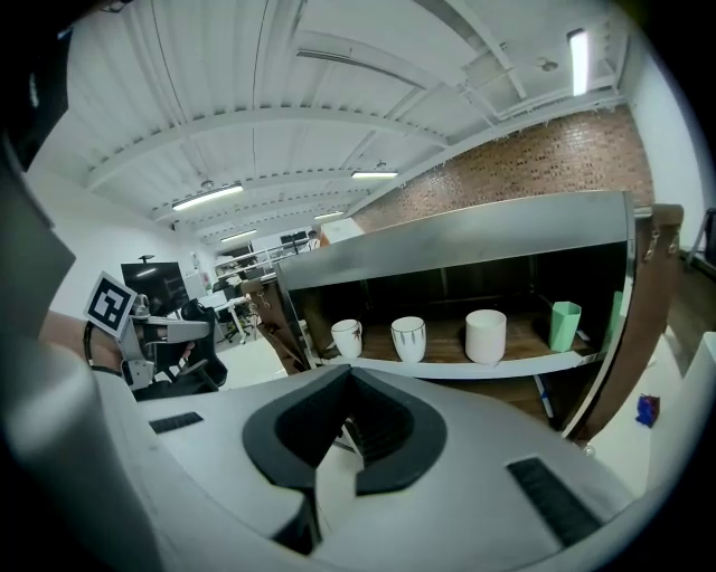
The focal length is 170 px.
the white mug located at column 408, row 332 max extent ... 108mm
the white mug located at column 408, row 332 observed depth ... 339mm
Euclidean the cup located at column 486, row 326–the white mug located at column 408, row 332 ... 155mm
